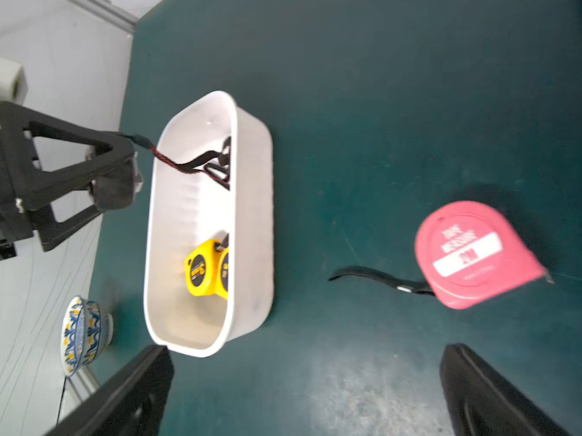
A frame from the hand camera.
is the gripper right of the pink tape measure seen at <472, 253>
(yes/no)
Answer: no
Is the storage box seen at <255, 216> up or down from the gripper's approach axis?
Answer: In the tool frame, the vertical direction toward the storage box seen at <255, 216> is down.
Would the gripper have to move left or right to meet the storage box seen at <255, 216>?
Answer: Left!
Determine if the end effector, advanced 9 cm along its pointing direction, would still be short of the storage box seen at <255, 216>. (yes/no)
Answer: yes
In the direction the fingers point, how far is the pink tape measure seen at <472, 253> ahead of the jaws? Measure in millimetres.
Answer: That'd be 89 mm.
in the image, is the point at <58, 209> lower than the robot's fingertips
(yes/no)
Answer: No.
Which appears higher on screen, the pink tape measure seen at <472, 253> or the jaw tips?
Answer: In the camera image, the pink tape measure seen at <472, 253> appears higher than the jaw tips.
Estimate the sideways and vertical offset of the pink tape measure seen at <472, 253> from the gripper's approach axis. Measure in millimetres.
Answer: Move the gripper 106 mm right and 22 mm down.
